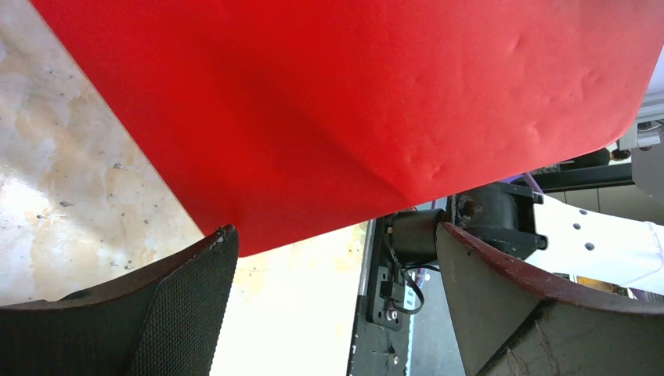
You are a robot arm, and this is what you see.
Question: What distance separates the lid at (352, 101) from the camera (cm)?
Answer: 12.6cm

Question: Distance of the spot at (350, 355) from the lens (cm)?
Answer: 32.2cm

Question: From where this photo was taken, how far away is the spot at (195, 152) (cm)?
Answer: 13.3cm

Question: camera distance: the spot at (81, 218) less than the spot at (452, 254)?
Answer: no

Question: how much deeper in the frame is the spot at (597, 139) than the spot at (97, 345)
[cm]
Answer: 8.9cm

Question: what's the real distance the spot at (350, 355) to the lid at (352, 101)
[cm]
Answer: 27.4cm

